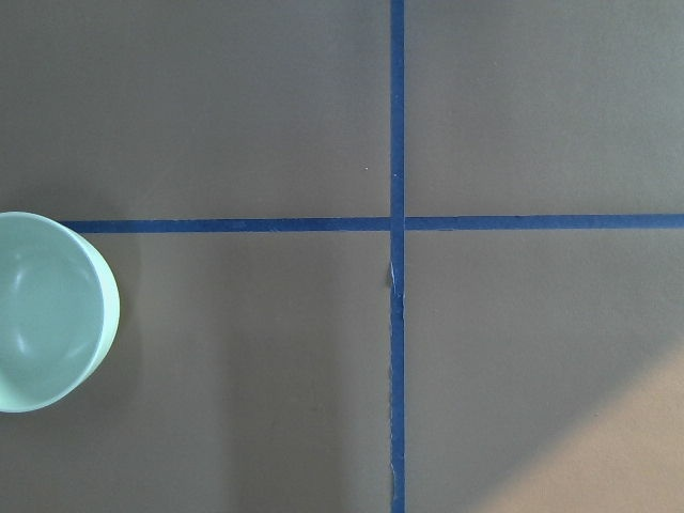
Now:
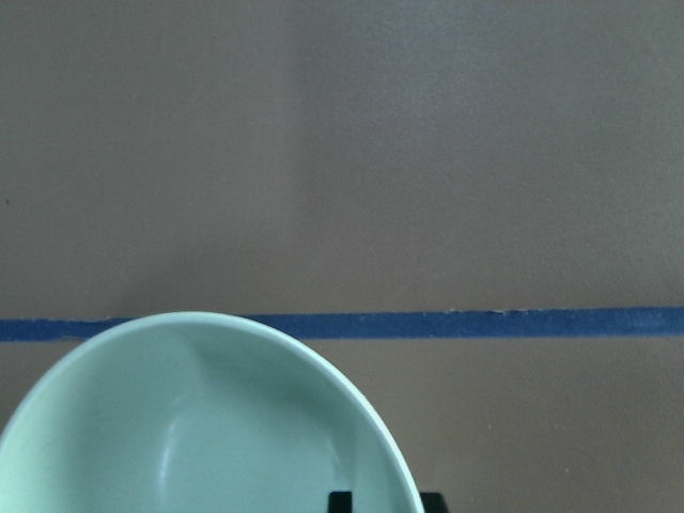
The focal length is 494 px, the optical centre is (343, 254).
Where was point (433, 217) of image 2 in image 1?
[147, 174]
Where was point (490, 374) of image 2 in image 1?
[170, 249]
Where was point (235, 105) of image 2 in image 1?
[52, 112]
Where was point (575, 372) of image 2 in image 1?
[206, 248]
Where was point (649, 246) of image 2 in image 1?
[241, 191]
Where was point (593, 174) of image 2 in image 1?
[220, 156]
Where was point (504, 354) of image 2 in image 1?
[177, 240]
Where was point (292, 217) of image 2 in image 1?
[80, 172]
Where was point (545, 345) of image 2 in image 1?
[194, 236]
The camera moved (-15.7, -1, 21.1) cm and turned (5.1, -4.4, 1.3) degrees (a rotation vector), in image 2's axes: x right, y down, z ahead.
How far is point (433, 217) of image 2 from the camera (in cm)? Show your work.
Same point in image 1: (147, 174)
Lens distortion: small
Corrected for the turn = (147, 174) rotated by (-5.1, 4.4, -1.3) degrees = (190, 224)
Disparity in x = 190 - 433 = -243 px
Pixels from centre = 190 - 343 = -153 px
Depth = (focal length · move right - pixels from centre · move ahead) / disparity = (494 · (-15.7) - (-153) · 21.1) / (-243) = (-7755.8 - (-3228.3)) / (-243) = -4527.5 / (-243) = 18.6 cm
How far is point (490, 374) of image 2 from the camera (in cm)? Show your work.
Same point in image 1: (170, 249)
Lens distortion: small
Corrected for the turn = (170, 249) rotated by (-5.1, 4.4, -1.3) degrees = (211, 296)
Disparity in x = 211 - 490 = -279 px
Pixels from centre = 211 - 343 = -132 px
Depth = (focal length · move right - pixels from centre · move ahead) / disparity = (494 · (-15.7) - (-132) · 21.1) / (-279) = (-7755.8 - (-2785.2)) / (-279) = -4970.6 / (-279) = 17.8 cm
